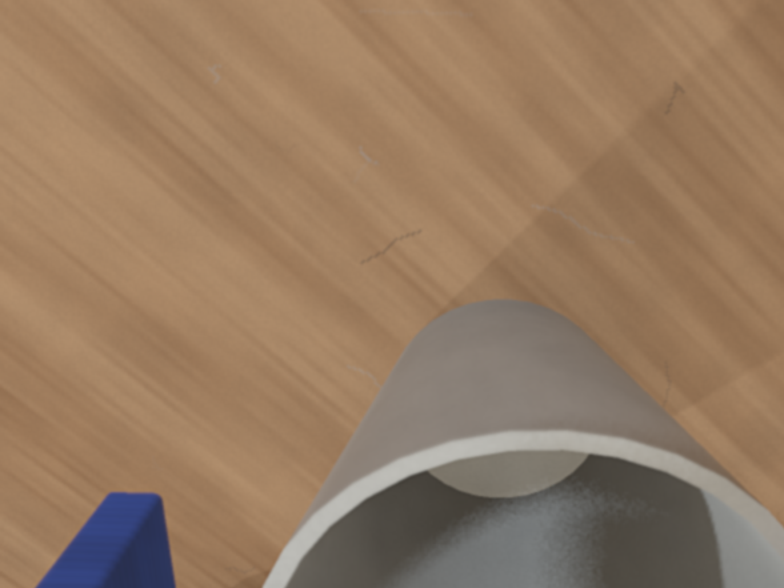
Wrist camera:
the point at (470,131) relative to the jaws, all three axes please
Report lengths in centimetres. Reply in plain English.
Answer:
To land the fingertips on the point at (470,131), translate the gripper 0.5 centimeters to the left, 5.2 centimeters up and 9.2 centimeters forward.
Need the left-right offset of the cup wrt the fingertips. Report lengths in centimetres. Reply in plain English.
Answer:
The lateral offset of the cup from the gripper fingertips is 1.5 centimeters to the right.
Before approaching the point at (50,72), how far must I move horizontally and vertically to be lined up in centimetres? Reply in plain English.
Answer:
Depth aside, aligning with the point at (50,72) needs a move of 11.1 centimeters to the left and 6.6 centimeters up.
